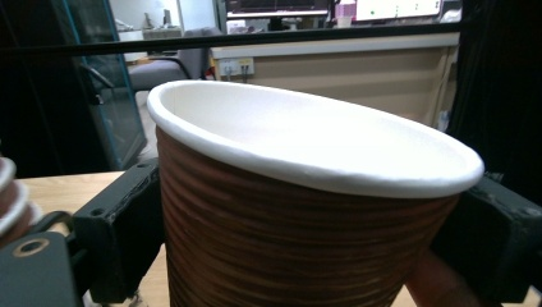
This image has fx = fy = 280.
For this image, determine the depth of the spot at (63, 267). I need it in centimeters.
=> It's about 5.1 centimeters away.
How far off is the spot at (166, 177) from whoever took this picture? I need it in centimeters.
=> Depth: 6.3 centimeters.
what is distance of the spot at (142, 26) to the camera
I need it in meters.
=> It's roughly 3.236 meters from the lens.
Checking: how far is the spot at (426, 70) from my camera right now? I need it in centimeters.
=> 147.0 centimeters or so.
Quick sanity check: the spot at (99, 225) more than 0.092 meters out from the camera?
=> no
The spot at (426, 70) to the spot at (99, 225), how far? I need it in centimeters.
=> Straight line: 171.6 centimeters.
